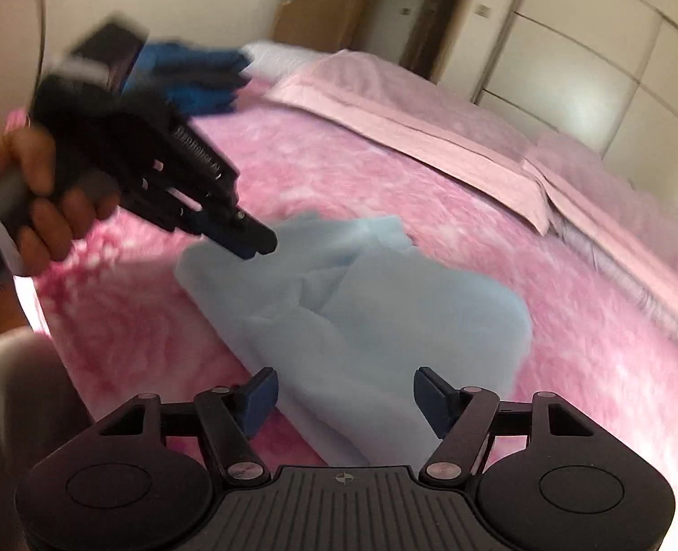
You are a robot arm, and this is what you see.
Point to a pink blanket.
(549,251)
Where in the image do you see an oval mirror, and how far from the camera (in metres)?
I don't see an oval mirror.
